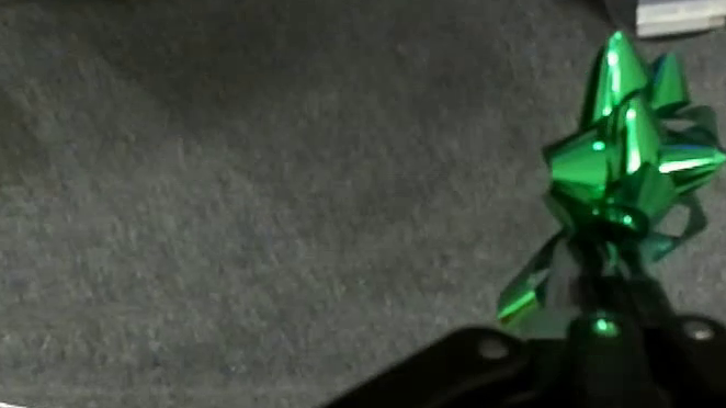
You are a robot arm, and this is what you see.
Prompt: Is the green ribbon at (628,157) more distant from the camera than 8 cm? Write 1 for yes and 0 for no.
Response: 1

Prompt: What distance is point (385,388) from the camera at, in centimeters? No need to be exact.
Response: around 11 cm

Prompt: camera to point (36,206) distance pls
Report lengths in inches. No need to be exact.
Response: around 10 in

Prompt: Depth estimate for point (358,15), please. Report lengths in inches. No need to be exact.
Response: around 10 in

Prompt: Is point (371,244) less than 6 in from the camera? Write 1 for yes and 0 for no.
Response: 0

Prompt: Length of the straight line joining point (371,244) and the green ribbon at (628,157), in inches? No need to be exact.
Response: around 5 in

